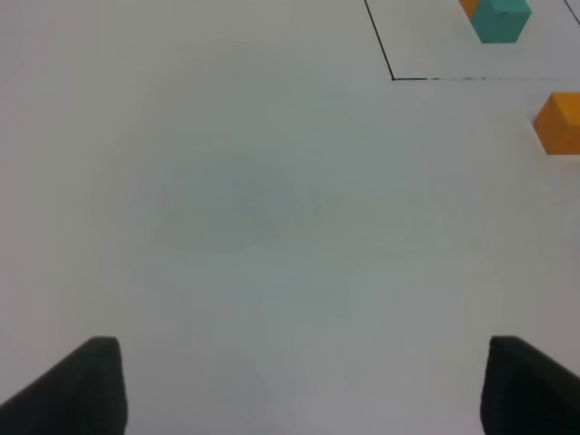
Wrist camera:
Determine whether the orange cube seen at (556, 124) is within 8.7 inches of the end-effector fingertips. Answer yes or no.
No
